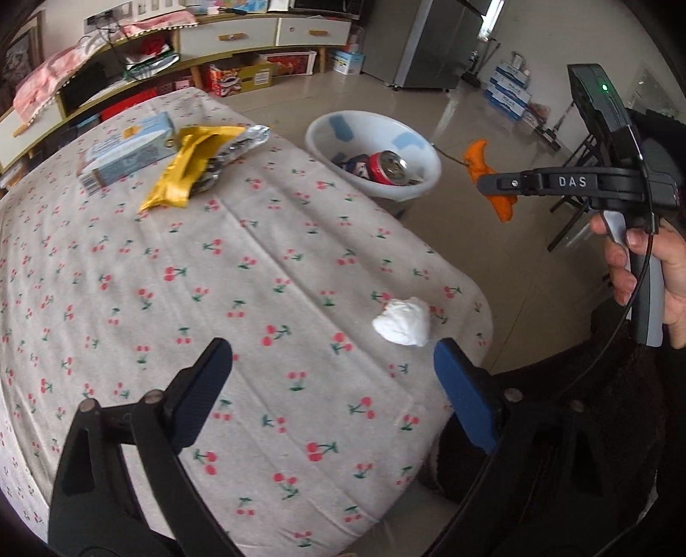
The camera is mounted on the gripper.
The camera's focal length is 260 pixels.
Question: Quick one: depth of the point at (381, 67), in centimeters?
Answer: Approximately 125.8 cm.

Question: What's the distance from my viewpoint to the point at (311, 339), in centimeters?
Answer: Approximately 15.9 cm.

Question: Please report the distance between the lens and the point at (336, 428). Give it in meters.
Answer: Approximately 0.131 m.

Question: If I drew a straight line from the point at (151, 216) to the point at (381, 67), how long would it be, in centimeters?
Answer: Approximately 167.2 cm.

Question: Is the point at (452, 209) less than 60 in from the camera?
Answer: Yes.

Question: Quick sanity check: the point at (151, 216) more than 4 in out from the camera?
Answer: Yes.

